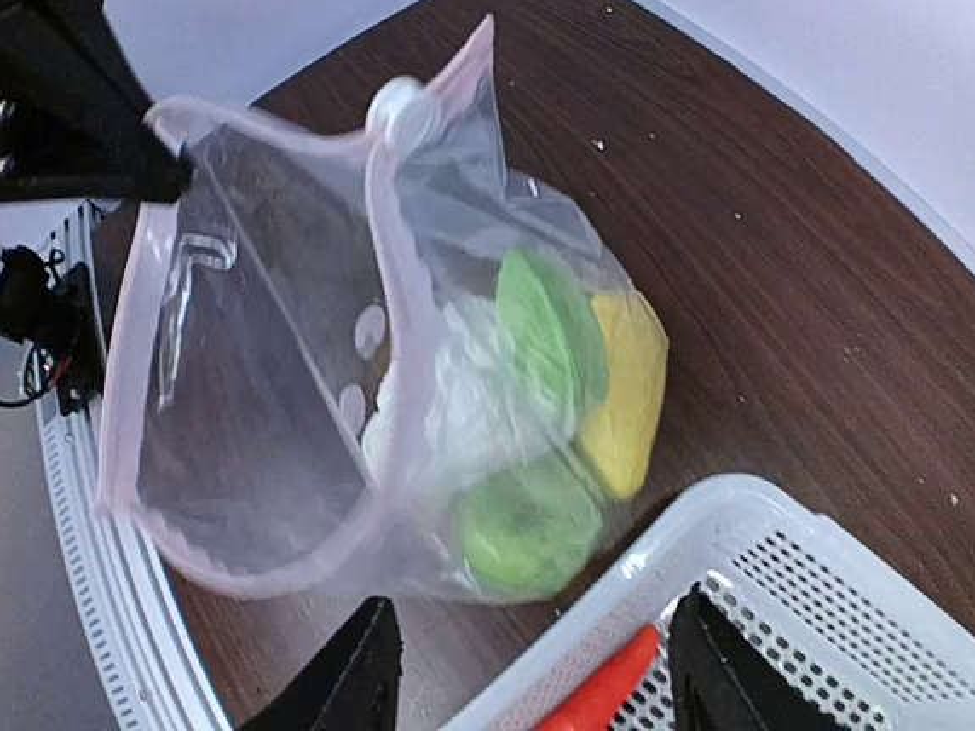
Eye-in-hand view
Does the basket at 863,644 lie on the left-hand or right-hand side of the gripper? Right
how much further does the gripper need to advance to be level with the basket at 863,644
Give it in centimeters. 10.1 cm
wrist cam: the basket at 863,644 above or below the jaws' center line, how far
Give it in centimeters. Down: 19.3 cm
